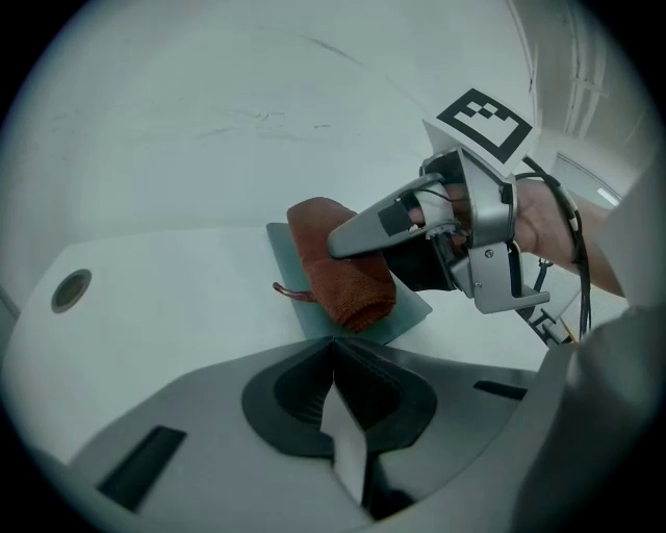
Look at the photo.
Input: Camera-to-point (246, 297) range in m?
Output: around 0.141 metres
Input: Estimate how far from the lens point (335, 141) is. Give it in m.
Output: around 0.226 metres
Input: How far does point (323, 315) lie from the point of view of this shot in m?
Output: around 0.142 metres
